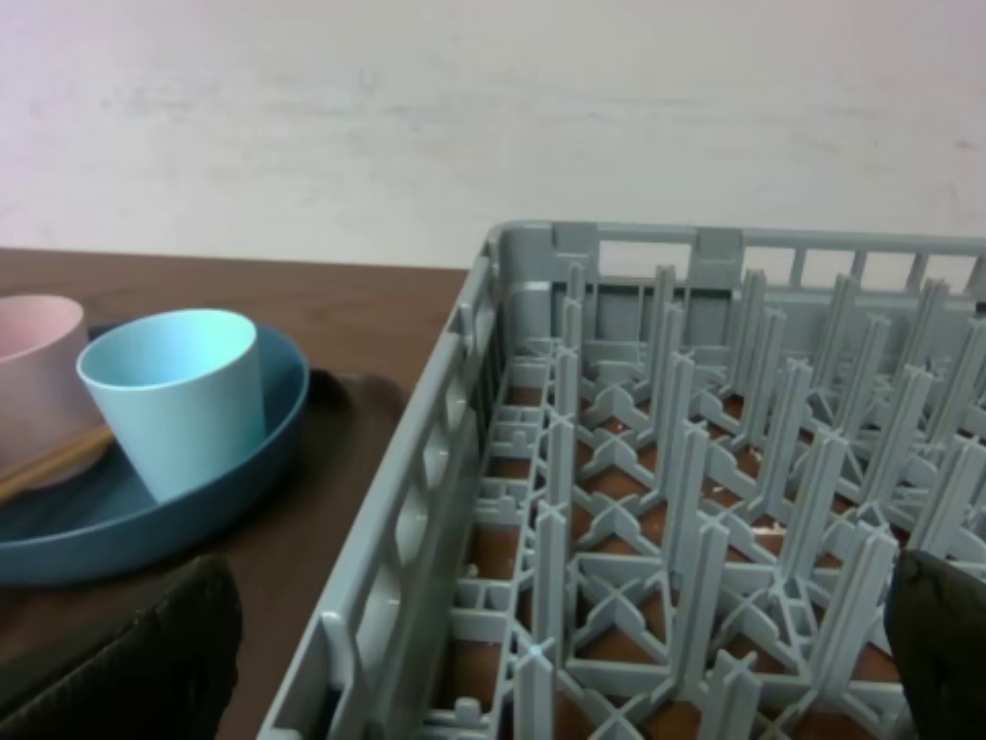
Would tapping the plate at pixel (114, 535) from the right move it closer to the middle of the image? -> no
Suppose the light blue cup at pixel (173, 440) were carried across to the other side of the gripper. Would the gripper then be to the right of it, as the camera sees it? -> no
